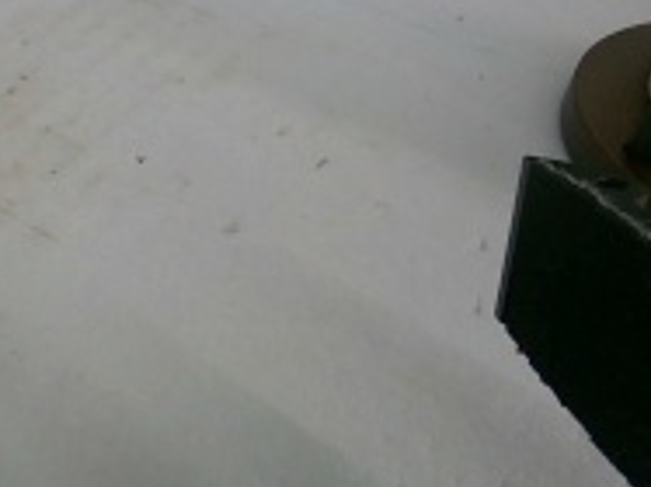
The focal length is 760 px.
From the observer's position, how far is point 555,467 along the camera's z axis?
0.142 meters

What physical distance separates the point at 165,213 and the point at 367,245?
4.6cm

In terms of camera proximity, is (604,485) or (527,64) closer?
(604,485)

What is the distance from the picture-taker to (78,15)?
225mm

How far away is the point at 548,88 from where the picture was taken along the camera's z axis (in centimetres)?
22.6

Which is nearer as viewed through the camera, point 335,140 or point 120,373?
point 120,373

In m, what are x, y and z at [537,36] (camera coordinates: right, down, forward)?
(0.062, -0.063, 0.246)

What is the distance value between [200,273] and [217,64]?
8.0cm

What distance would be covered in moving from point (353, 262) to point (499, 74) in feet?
0.295

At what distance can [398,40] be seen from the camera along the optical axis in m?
0.235

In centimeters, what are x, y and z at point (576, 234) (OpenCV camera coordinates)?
(3.0, -0.1, 10.1)

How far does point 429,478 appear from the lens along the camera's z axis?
136 millimetres

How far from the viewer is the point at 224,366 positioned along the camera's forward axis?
14.4 centimetres

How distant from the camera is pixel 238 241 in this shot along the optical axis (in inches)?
6.61

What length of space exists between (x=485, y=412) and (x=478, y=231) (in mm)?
48

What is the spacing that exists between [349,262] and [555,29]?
126mm

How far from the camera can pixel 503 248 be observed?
17.8 centimetres

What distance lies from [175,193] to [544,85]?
0.112m

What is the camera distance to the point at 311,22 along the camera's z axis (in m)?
0.238

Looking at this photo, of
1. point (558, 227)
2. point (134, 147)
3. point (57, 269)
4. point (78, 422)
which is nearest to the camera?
point (558, 227)

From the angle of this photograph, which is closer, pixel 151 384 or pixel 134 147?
pixel 151 384

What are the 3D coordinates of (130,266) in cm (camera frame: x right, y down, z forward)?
(-4.2, 0.5, 15.8)

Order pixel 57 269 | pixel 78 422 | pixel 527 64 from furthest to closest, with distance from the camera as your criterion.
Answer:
pixel 527 64
pixel 57 269
pixel 78 422
